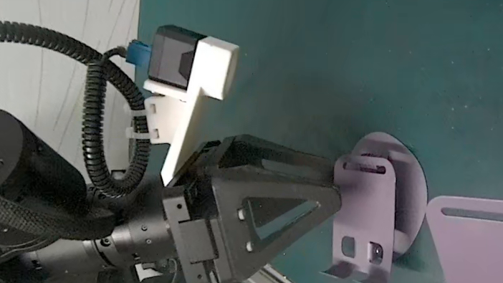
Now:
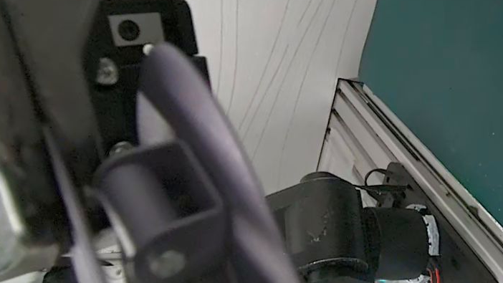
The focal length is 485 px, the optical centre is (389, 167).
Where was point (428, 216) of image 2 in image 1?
[208, 269]
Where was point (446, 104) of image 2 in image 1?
hidden
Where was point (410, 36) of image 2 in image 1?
hidden
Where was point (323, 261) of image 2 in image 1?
out of view
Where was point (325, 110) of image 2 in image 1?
hidden
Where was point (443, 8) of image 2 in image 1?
hidden
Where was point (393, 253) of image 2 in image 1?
out of view
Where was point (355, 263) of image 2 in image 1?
out of view
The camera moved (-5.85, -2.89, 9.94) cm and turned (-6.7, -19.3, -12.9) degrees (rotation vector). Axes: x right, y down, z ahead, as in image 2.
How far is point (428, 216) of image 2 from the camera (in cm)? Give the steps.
In image 1: (208, 269)
Lens distortion: small, but non-square pixels can throw off triangulation
Depth by eye ≈ 45.2 cm
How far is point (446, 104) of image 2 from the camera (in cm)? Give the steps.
In image 1: hidden, so can't triangulate
Depth by eye ≈ 46.5 cm
